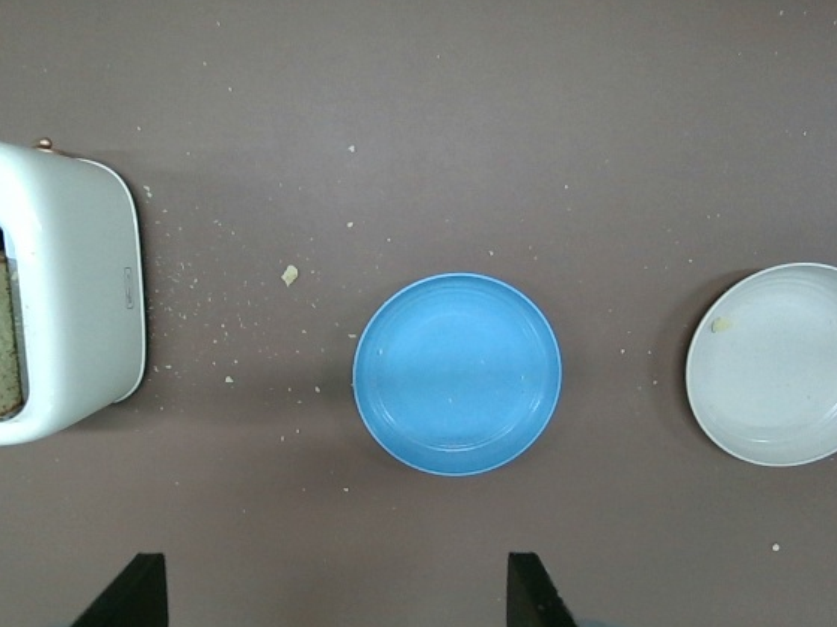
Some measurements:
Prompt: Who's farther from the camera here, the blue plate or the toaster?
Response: the blue plate

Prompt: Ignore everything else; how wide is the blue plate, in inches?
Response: ~7.9 inches

